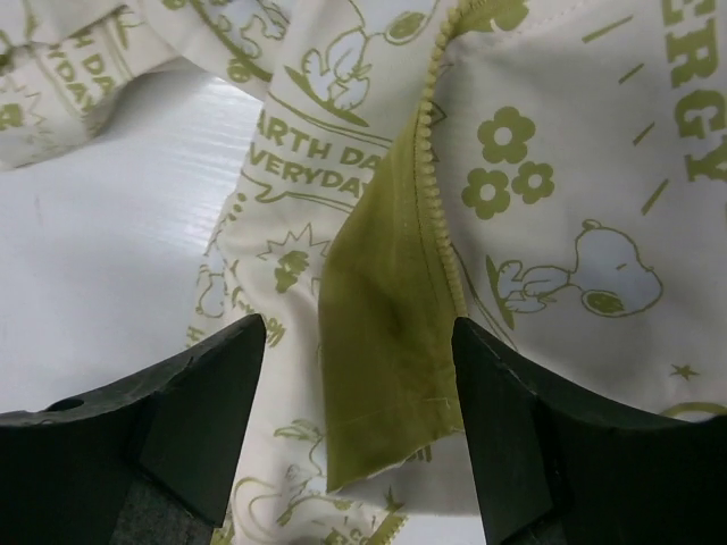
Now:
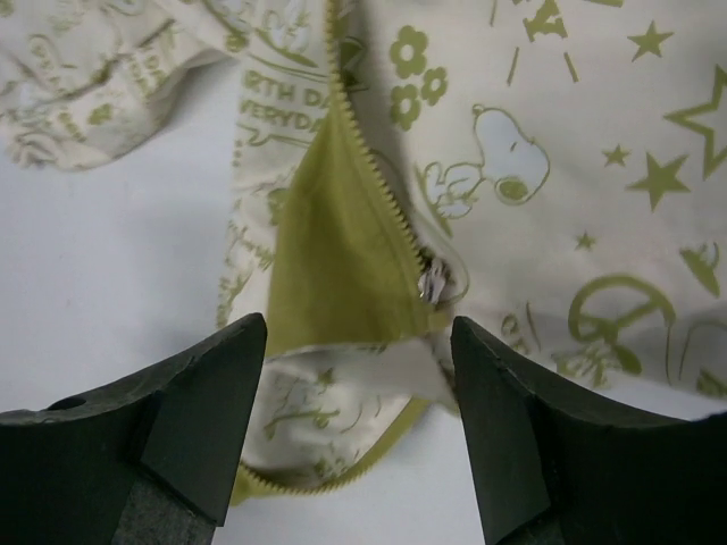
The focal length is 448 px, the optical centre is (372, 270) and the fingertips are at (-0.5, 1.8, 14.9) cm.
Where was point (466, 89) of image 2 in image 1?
[579, 198]
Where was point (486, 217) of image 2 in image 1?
[562, 319]
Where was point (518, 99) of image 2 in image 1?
[650, 230]
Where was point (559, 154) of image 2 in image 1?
[679, 289]
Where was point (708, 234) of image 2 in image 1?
out of view
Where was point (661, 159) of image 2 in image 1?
out of view
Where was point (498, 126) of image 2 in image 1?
[610, 245]
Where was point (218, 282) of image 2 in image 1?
[185, 331]
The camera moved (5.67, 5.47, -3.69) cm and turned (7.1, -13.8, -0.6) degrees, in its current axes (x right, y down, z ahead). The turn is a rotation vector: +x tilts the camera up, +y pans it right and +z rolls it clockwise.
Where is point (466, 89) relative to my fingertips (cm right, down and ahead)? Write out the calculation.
In image 1: (579, 198)
Lens distortion: small
Without the rotation = (579, 198) rotated by (-7.1, 13.8, 0.6) degrees = (726, 251)
Parallax in x = 726 − 466 = 260 px
Pixels from centre = 726 − 372 = 354 px
Depth = (focal length × move right − pixels from centre × move ahead) / parallax = (448 × 5.67 − 354 × (-3.69)) / 260 = (2540.16 − (-1306.26)) / 260 = 3846.42 / 260 = 14.8 cm
Right of the camera = (x − centre x) × depth / focal length = (466 − 372) × 14.8 / 448 = 3.1 cm
Down from the camera = (y − centre y) × depth / focal length = (89 − 270) × 14.8 / 448 = -6.0 cm
Offset = (right, down, depth) − fingertips = (3.1, -6.0, 14.8) − (-0.5, 1.8, 14.9) = (3.6, -7.8, -0.1) cm
Between the fingers? no
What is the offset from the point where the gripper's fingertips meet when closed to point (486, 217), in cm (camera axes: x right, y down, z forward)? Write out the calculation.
In image 1: (562, 319)
Lens distortion: small
Without the rotation = (562, 319) rotated by (-7.1, 13.8, 0.6) degrees = (713, 392)
Parallax in x = 713 − 486 = 227 px
Pixels from centre = 713 − 372 = 341 px
Depth = (focal length × move right − pixels from centre × move ahead) / parallax = (448 × 5.67 − 341 × (-3.69)) / 227 = (2540.16 − (-1258.29)) / 227 = 3798.45 / 227 = 16.7 cm
Right of the camera = (x − centre x) × depth / focal length = (486 − 372) × 16.7 / 448 = 4.2 cm
Down from the camera = (y − centre y) × depth / focal length = (217 − 270) × 16.7 / 448 = -2.0 cm
Offset = (right, down, depth) − fingertips = (4.2, -2.0, 16.7) − (-0.5, 1.8, 14.9) = (4.7, -3.8, 1.8) cm
Between the fingers? no
